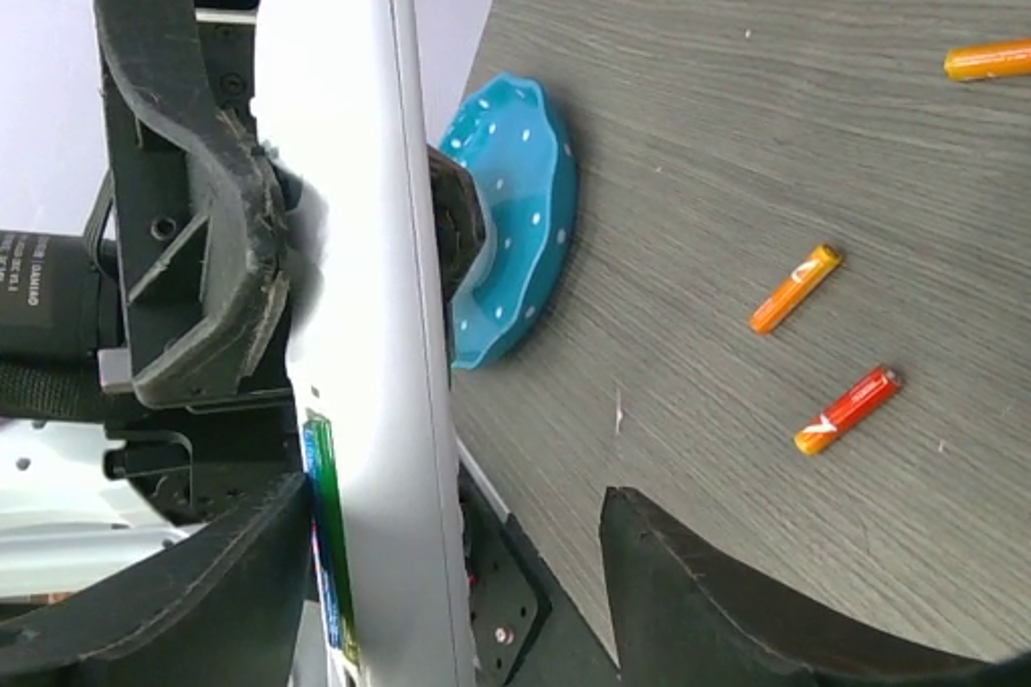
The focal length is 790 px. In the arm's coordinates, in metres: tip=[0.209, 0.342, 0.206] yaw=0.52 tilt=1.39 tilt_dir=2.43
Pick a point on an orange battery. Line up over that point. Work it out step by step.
Orange battery: at (819, 263)
Going straight down, the gripper lands at: (1012, 558)
Gap right in the image ~ -0.039 m
Gap up in the image ~ 0.112 m
Image right, in the arm's axes = (cos(yaw), sin(yaw)) = (cos(0.52), sin(0.52)) = (0.868, 0.497)
Image up, in the arm's axes = (-sin(yaw), cos(yaw)) = (-0.497, 0.868)
Move = gap right * image right + gap up * image up = -0.039 * (0.868, 0.497) + 0.112 * (-0.497, 0.868) = (-0.090, 0.078) m
Target = tip + move = (0.209, 0.342) + (-0.090, 0.078) = (0.119, 0.420) m
Distance to move = sqrt((-0.090)**2 + 0.078**2) = 0.119 m
Lined up to begin with (within 0.02 m)? 0.119 >= 0.02, so no
